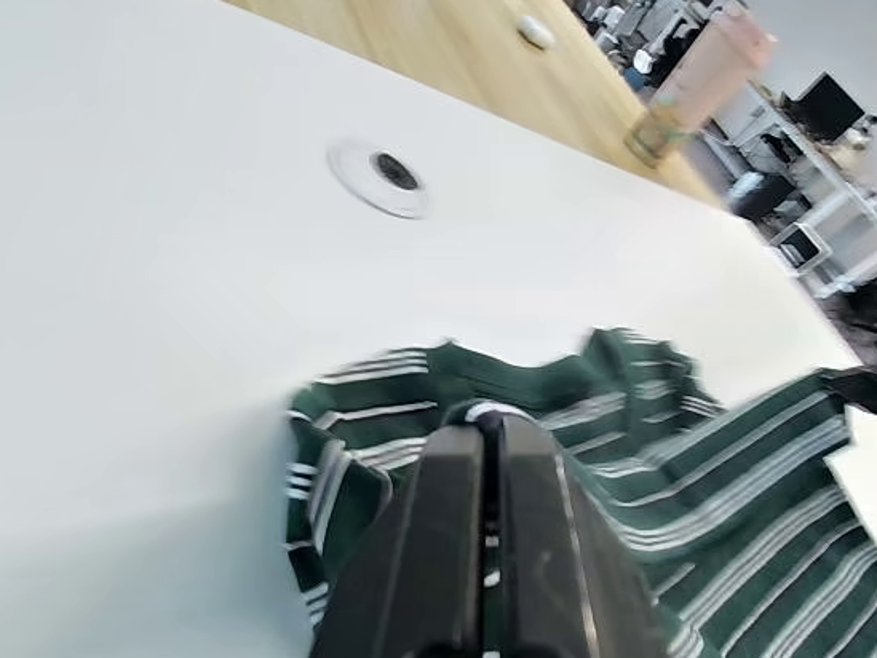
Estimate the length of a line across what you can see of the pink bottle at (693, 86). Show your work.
True size ≈ 7.2 cm
Edges: (676, 69), (717, 110)
Size in the image = √((717 - 676)² + (110 - 69)²) = 58 px
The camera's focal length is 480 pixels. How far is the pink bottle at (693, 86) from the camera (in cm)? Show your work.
Depth = focal length × true size / size in the image = 480 × 7.2 / 58 = 59.6 cm
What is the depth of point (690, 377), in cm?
32.5
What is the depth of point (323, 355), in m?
0.193
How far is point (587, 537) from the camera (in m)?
0.063
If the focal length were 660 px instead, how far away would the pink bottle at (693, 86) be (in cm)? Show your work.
Depth = focal length × true size / size in the image = 660 × 7.2 / 58 = 81.9 cm
